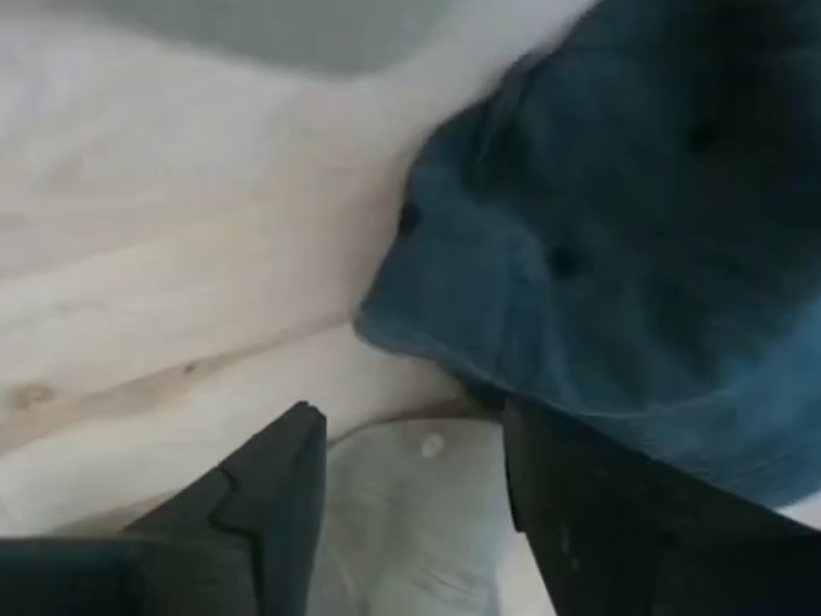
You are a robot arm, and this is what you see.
Question: Looking down the gripper's axis, how far ahead of the tips is the dark denim cap located at <664, 223>? Use mm. A rough figure will do. Digits only.
Answer: 80

Question: What is the remaining forward travel for the fingers to reach the tan cap located at <404, 512>? Use mm. A rough figure will do. Digits only.
Answer: 94

Question: Please say if the dark denim cap located at <664, 223> is on the left or right of the tool.
Answer: right

